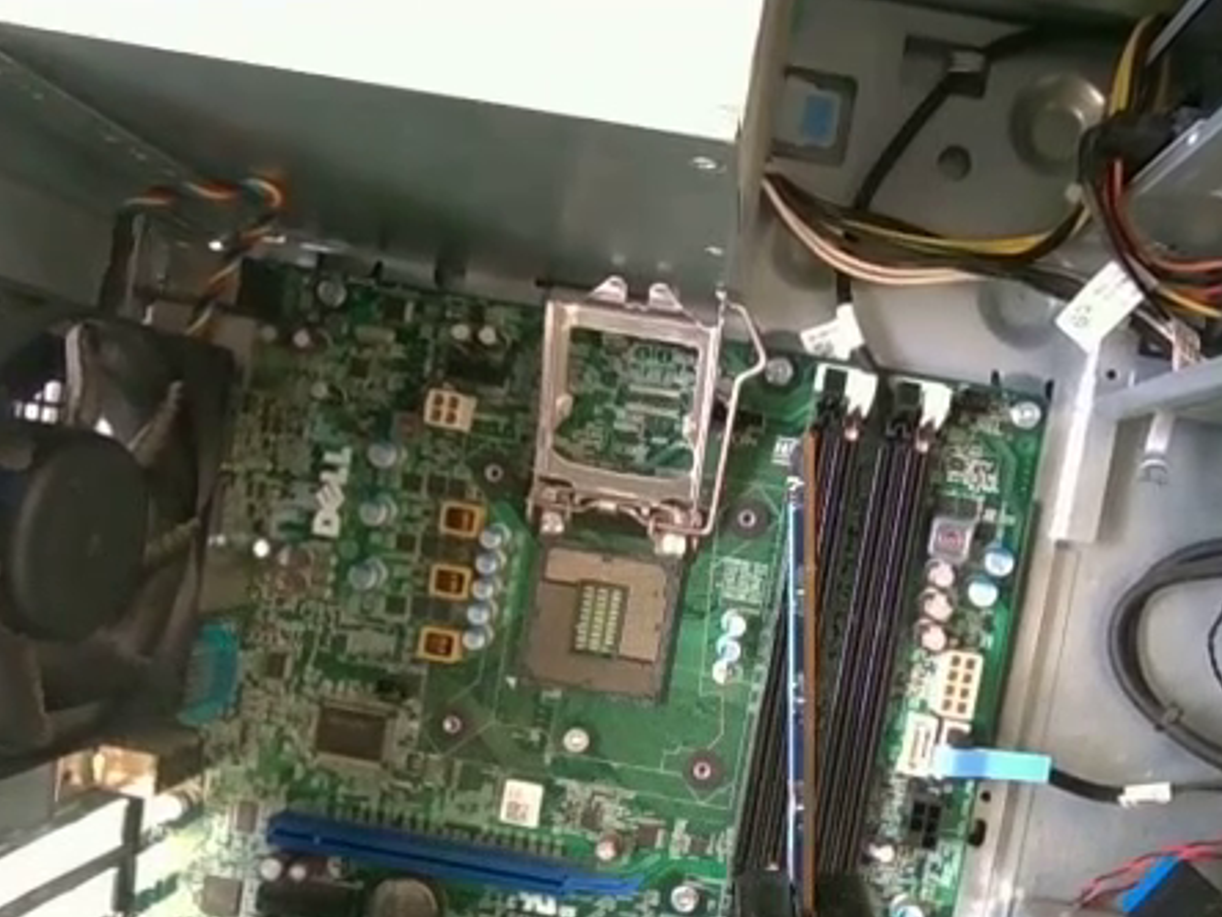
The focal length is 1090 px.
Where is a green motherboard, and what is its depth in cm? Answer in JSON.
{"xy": [461, 681], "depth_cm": 32.1}
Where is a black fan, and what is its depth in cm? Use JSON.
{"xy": [61, 557], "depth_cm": 21.5}
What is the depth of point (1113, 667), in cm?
32.6
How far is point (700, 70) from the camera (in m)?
0.172
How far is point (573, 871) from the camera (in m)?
0.323
